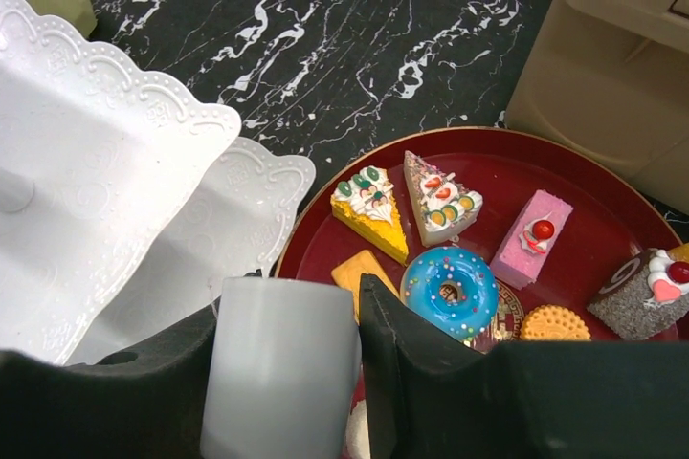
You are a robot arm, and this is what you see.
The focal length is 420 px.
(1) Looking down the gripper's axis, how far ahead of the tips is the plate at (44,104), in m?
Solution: 0.133 m forward.
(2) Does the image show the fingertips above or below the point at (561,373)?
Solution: In the image, the fingertips are above the point at (561,373).
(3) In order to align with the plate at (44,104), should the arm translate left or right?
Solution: From what I can see, left.
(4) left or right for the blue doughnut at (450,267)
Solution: Right, that's it.
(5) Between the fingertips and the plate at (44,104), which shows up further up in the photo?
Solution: The plate at (44,104) is further up in the photo.
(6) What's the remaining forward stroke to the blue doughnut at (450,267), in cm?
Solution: Something like 8.5 cm.
